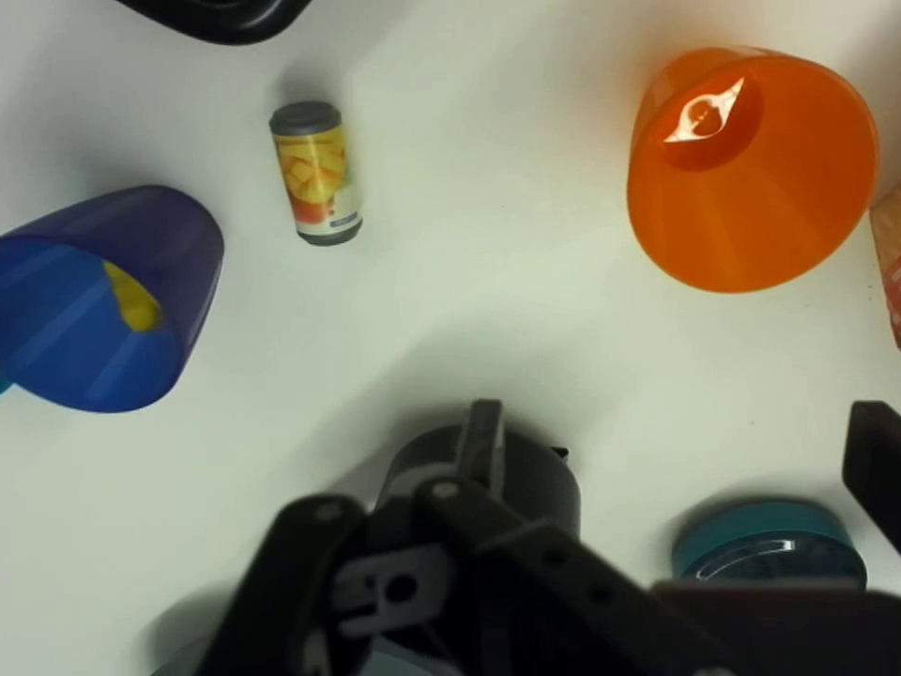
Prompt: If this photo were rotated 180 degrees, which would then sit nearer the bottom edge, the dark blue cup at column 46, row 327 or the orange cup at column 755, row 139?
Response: the orange cup

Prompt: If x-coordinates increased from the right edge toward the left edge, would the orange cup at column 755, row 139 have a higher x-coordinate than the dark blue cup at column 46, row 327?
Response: no

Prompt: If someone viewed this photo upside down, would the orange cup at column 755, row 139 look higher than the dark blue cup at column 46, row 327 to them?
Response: no

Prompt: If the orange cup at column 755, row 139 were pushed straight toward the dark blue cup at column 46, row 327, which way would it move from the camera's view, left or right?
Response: left

